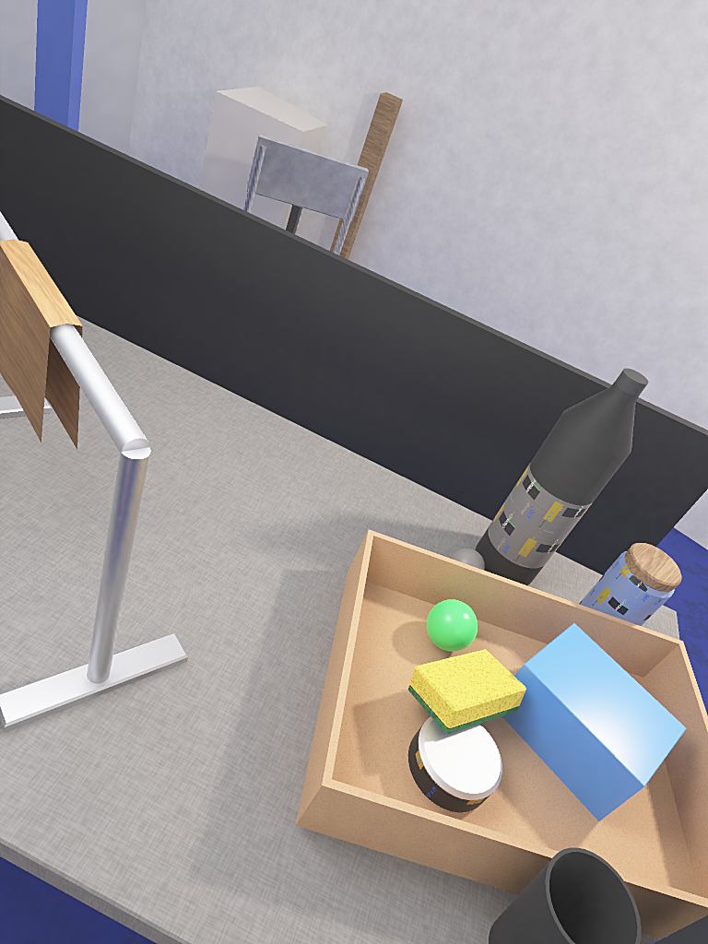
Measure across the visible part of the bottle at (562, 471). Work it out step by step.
Actual size ≈ 8.5 cm
Edges: (536, 454), (597, 495)
Apparent size = sqrt((597 - 536)^2 + (495 - 454)^2) = 73 px
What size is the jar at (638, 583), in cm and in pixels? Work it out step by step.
Actual size ≈ 9.6 cm
Edges: (611, 615), (664, 553)
Apparent size = sqrt((664 - 611)^2 + (615 - 553)^2) = 82 px
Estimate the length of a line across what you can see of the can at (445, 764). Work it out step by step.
Actual size ≈ 8.7 cm
Edges: (408, 759), (501, 773)
Apparent size = sqrt((501 - 408)^2 + (773 - 759)^2) = 94 px
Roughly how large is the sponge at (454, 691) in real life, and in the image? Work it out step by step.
Actual size ≈ 10.1 cm
Edges: (420, 703), (511, 673)
Apparent size = sqrt((511 - 420)^2 + (703 - 673)^2) = 96 px
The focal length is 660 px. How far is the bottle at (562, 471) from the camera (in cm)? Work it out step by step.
Depth = focal length * actual size / apparent size = 660 * 8.5 / 73 = 76.8 cm
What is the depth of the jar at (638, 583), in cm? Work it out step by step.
Depth = focal length * actual size / apparent size = 660 * 9.6 / 82 = 77.3 cm
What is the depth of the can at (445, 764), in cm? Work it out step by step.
Depth = focal length * actual size / apparent size = 660 * 8.7 / 94 = 61.1 cm
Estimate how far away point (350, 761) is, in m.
0.607
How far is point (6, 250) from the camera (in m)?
0.535
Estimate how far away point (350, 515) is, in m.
0.869
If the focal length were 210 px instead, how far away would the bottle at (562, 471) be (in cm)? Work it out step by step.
Depth = focal length * actual size / apparent size = 210 * 8.5 / 73 = 24.5 cm
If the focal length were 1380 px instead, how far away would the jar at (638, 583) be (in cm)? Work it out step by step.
Depth = focal length * actual size / apparent size = 1380 * 9.6 / 82 = 161.6 cm
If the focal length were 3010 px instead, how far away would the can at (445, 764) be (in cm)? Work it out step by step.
Depth = focal length * actual size / apparent size = 3010 * 8.7 / 94 = 278.6 cm
